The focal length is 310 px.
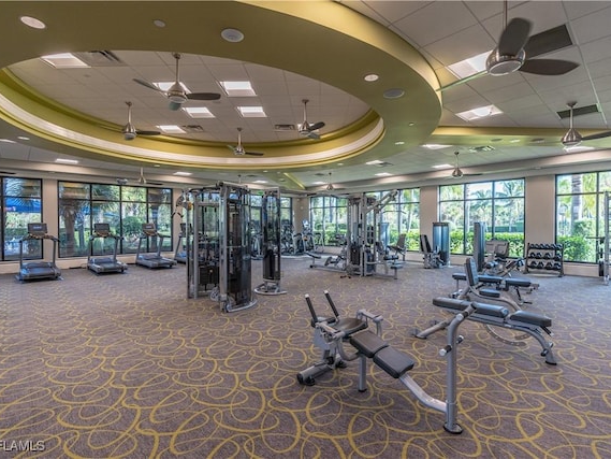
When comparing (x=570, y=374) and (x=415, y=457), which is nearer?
(x=415, y=457)

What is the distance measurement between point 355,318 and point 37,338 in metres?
4.12

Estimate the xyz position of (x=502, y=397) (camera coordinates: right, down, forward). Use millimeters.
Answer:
(1724, 1468, 2705)

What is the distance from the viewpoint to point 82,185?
448 inches

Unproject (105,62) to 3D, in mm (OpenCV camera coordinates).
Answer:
(-2676, -2234, 4305)

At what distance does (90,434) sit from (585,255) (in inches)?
474

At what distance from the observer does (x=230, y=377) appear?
3.09 metres

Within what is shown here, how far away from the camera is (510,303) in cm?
391

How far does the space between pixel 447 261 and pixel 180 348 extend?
9.89m

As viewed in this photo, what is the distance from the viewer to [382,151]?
7.03 m

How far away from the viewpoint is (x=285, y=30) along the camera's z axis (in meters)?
2.77

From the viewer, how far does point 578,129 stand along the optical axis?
6.21 metres

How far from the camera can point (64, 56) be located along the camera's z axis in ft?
13.9

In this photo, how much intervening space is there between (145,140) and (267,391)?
756 cm

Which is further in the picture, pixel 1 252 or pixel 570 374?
pixel 1 252

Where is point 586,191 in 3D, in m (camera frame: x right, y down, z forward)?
(8.24, -1.10, 8.96)

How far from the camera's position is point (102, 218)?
11.7 m

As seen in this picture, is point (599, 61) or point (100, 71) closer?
point (599, 61)

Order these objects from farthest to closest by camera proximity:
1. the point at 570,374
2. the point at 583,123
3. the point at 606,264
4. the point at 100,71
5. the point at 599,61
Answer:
the point at 606,264
the point at 583,123
the point at 100,71
the point at 599,61
the point at 570,374

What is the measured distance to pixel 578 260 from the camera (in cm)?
919

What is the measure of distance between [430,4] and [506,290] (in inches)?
232

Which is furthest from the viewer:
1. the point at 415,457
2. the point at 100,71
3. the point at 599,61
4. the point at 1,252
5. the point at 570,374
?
the point at 1,252

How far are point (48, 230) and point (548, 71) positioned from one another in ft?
43.3
